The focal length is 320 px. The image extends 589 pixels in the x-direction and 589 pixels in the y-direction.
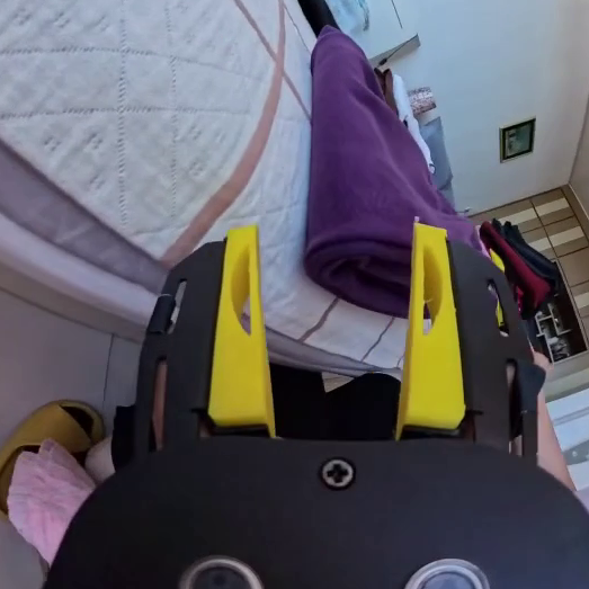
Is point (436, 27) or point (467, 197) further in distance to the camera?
point (467, 197)

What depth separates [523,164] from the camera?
11.910ft

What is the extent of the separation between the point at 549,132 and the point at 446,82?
1.94 metres

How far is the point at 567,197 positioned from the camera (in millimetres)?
3924

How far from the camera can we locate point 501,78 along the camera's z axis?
7.866 ft

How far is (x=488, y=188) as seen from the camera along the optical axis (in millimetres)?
4142

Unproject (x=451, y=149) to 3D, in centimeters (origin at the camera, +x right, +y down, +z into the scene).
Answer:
(201.0, -180.6, 343.2)

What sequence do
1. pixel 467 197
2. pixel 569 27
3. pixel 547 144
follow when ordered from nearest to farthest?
pixel 569 27
pixel 547 144
pixel 467 197

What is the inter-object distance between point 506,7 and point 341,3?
1.79 metres

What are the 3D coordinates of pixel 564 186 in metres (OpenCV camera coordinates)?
(4.651, -1.645, 3.950)

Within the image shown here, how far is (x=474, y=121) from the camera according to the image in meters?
2.98

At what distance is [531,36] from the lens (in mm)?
1864

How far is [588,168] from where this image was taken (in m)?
3.15

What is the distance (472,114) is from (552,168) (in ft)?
7.02

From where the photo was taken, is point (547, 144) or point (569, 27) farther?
point (547, 144)

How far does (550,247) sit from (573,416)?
126.73 inches

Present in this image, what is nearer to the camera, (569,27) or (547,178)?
(569,27)

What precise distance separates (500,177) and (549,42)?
2256 millimetres

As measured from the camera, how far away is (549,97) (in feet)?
8.20

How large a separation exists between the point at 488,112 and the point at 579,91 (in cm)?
141.2

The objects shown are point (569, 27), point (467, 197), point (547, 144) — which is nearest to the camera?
point (569, 27)

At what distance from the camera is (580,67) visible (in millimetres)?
2017

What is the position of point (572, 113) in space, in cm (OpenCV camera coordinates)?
(367.5, -220.7, 263.9)
